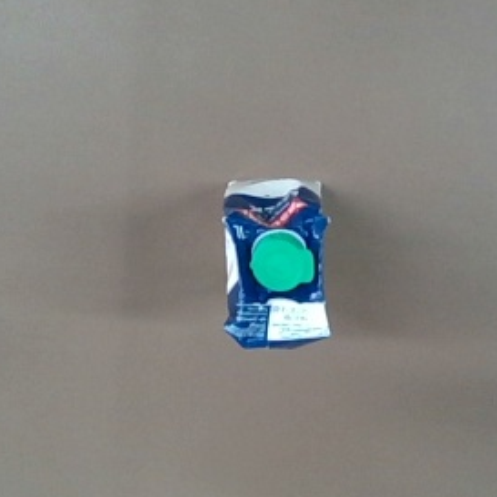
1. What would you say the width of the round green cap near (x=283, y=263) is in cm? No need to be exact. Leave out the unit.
3
